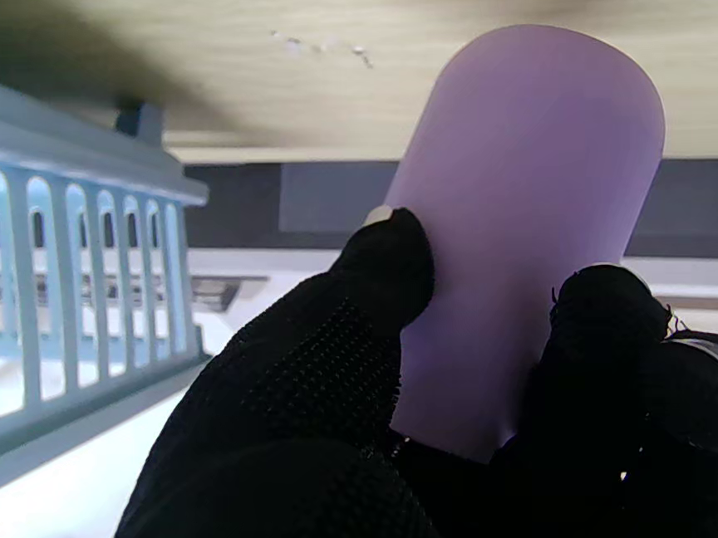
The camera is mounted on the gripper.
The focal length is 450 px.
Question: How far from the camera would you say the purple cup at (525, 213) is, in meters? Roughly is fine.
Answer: 0.11

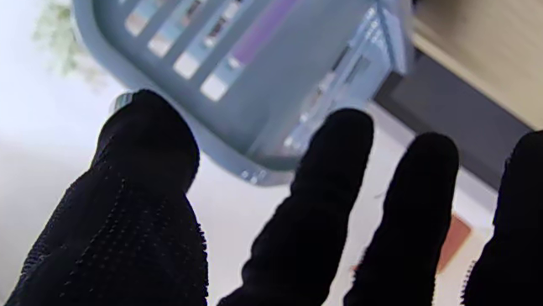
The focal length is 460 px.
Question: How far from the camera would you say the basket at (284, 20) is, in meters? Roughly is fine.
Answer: 0.25

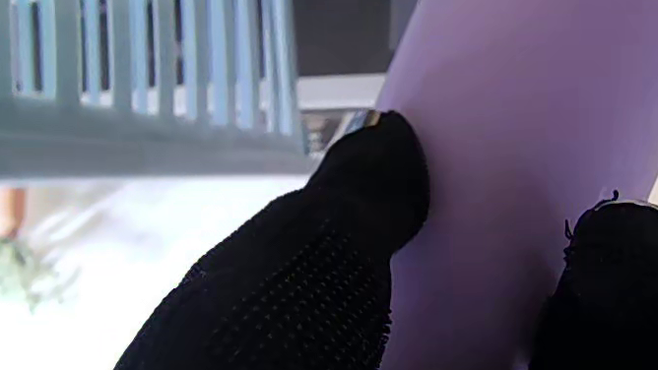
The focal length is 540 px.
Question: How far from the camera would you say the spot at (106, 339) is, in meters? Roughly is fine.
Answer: 0.70

